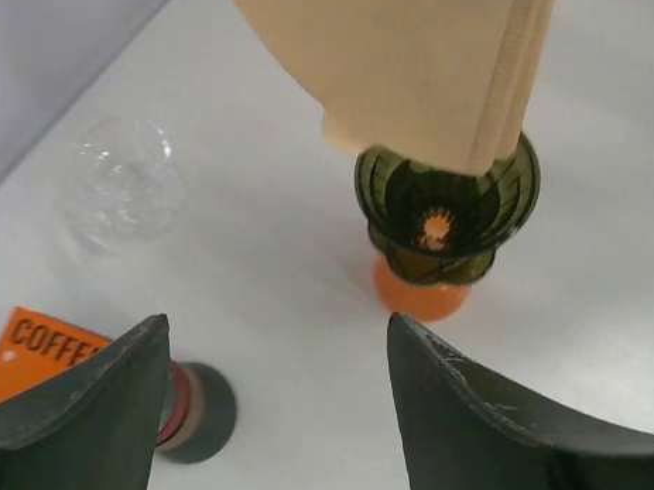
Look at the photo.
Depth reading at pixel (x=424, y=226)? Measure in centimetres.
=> ~40.4 centimeters.
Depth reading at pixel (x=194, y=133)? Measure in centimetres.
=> ~61.6 centimeters.
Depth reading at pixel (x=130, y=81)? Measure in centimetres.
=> ~65.8 centimeters.
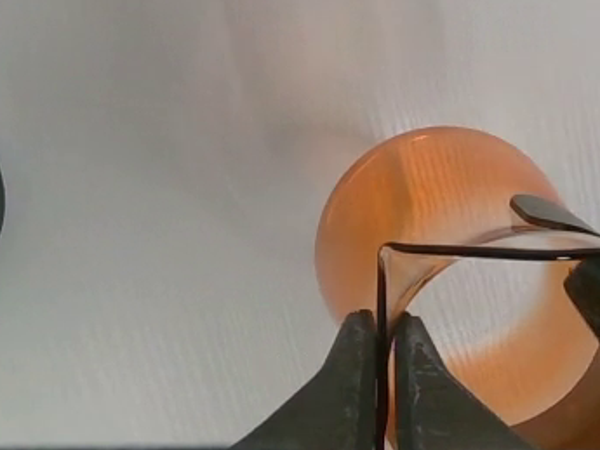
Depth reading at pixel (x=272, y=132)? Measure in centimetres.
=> ~28.8 centimeters.
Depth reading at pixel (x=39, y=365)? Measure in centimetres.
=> ~28.2 centimeters.
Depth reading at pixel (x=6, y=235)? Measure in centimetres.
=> ~27.5 centimeters.
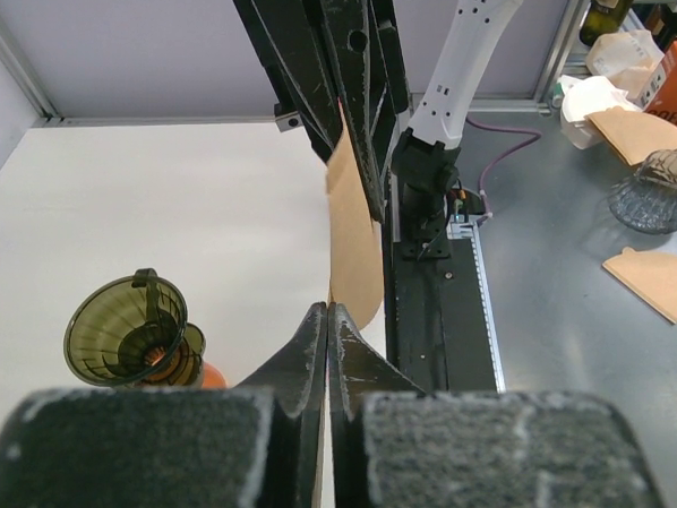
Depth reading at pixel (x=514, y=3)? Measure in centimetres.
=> ~47.9 centimeters.
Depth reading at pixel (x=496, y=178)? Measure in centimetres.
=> ~75.0 centimeters.
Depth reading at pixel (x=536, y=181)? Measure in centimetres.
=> ~74.2 centimeters.
